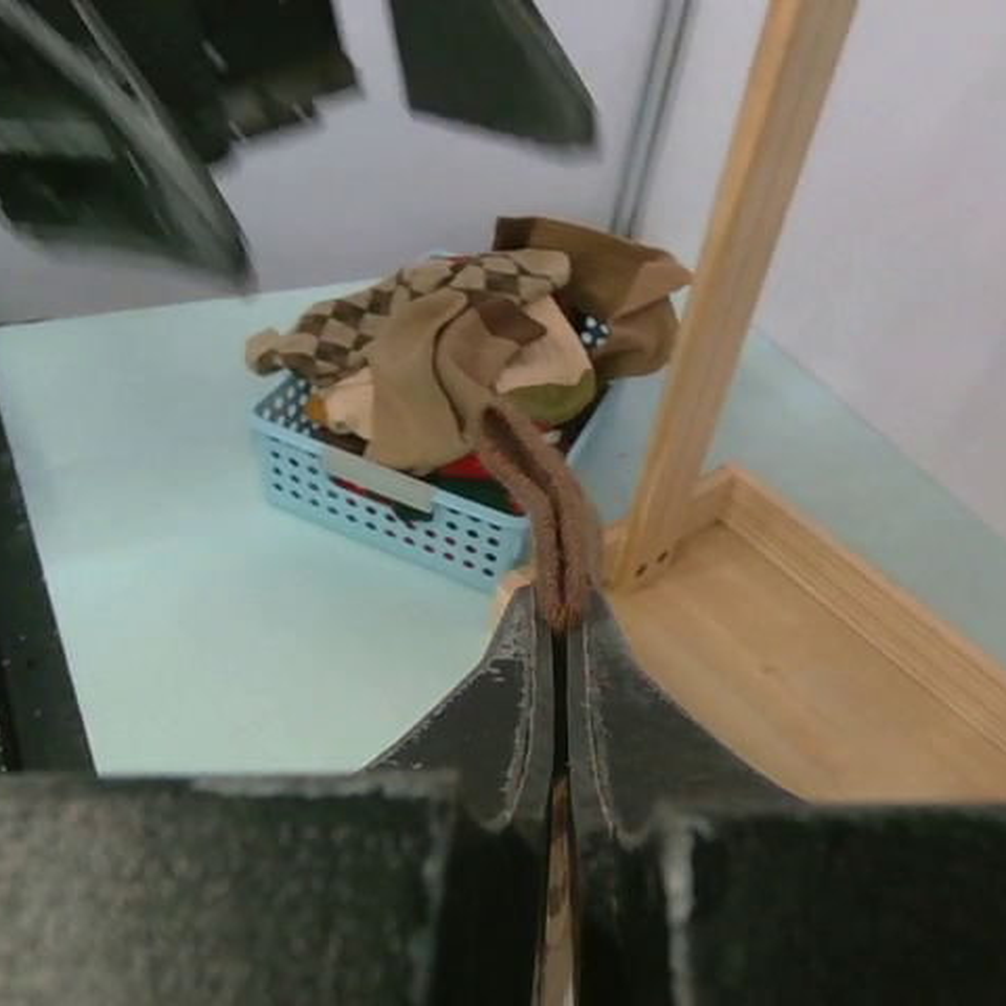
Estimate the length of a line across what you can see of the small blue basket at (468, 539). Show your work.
True size ≈ 19.3 cm
Opposite edges: (251, 420), (502, 575)
Size in the image = √((502 − 251)² + (575 − 420)²) = 295 px
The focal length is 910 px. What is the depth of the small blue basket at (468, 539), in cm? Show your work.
Depth = focal length × true size ÷ size in the image = 910 × 19.3 ÷ 295 = 59.5 cm
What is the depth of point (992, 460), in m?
0.782
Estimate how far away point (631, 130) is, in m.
1.035
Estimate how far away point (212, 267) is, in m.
0.171
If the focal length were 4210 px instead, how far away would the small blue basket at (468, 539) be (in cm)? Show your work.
Depth = focal length × true size ÷ size in the image = 4210 × 19.3 ÷ 295 = 275.4 cm
